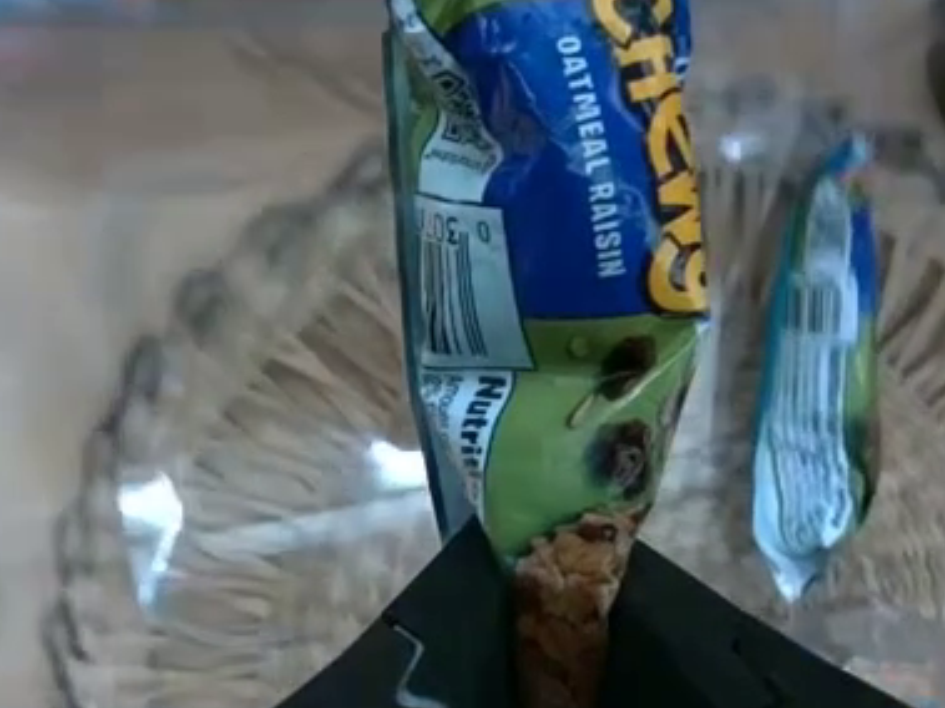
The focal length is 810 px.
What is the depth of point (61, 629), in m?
0.24
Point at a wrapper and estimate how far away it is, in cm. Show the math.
Position in the image: (552, 250)
Edge pixels: (425, 404), (684, 389)
Apparent size = √((684 − 425)² + (404 − 389)²) = 259 px
Real size ≈ 2.9 cm
Depth = focal length × real size ÷ apparent size = 810 × 2.9 ÷ 259 = 9.1 cm
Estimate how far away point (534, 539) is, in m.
0.08
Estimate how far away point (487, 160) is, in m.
0.09
